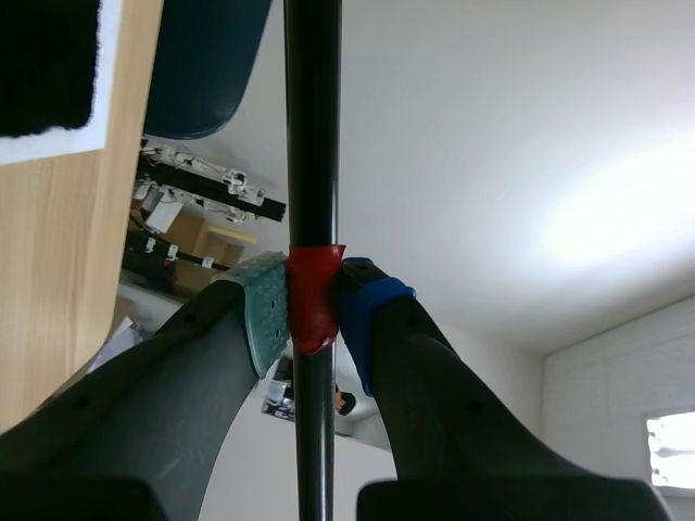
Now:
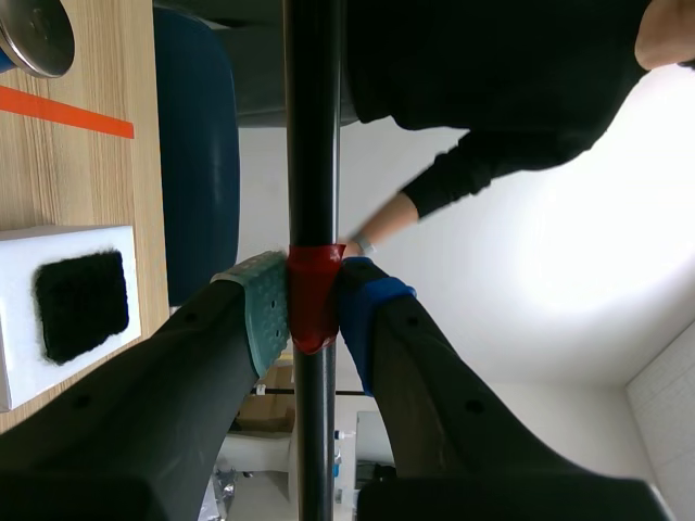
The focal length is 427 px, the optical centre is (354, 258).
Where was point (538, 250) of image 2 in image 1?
[533, 208]
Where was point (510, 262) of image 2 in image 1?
[501, 212]
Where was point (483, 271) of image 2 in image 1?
[471, 213]
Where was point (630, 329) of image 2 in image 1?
[578, 309]
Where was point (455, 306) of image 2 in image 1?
[428, 238]
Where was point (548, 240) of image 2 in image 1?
[548, 202]
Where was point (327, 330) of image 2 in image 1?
on the gripper
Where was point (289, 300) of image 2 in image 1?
on the gripper
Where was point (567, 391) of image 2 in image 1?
[496, 346]
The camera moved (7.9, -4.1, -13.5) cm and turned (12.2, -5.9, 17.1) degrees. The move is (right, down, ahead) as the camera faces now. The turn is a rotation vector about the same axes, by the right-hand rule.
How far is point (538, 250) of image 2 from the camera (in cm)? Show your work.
In image 1: (533, 208)
Lens distortion: small
With the camera's turn undone = (533, 208) rotated by (-12.2, 5.9, -17.1) degrees = (573, 239)
Shift in x = 573 - 538 = 35 px
Pixels from centre = 573 - 354 = 219 px
Depth = (focal length * move right - pixels from centre * move ahead) / shift = (427 * 7.9 - 219 * (-13.5)) / 35 = (3373.3 - (-2956.5)) / 35 = 6329.8 / 35 = 180.9 cm
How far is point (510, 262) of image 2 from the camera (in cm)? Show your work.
In image 1: (501, 212)
Lens distortion: small
With the camera's turn undone = (501, 212) rotated by (-12.2, 5.9, -17.1) degrees = (542, 253)
Shift in x = 542 - 510 = 32 px
Pixels from centre = 542 - 354 = 188 px
Depth = (focal length * move right - pixels from centre * move ahead) / shift = (427 * 7.9 - 188 * (-13.5)) / 32 = (3373.3 - (-2538)) / 32 = 5911.3 / 32 = 184.7 cm
